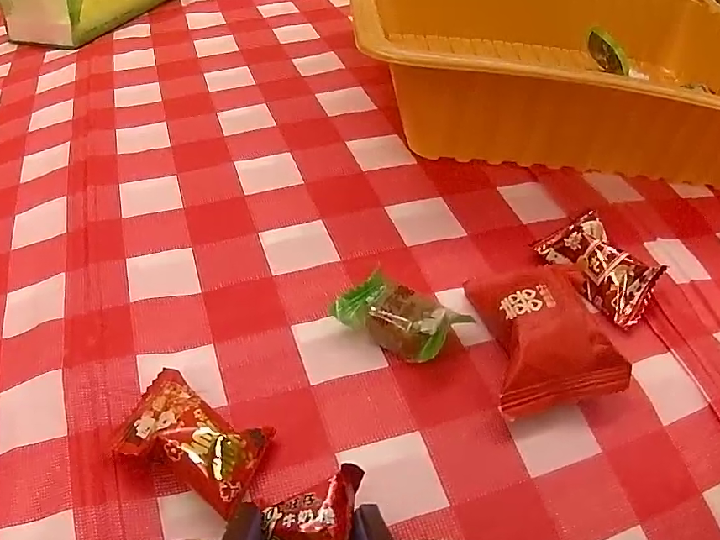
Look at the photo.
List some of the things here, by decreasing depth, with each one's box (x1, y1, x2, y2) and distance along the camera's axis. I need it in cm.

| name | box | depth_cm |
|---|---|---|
| green wrapped candy | [587, 28, 633, 76] | 32.2 |
| red snack packet | [533, 211, 666, 328] | 22.0 |
| green wrapped candy | [332, 270, 475, 363] | 20.7 |
| red snack packet | [465, 265, 631, 418] | 18.8 |
| red snack packet | [113, 369, 275, 519] | 17.6 |

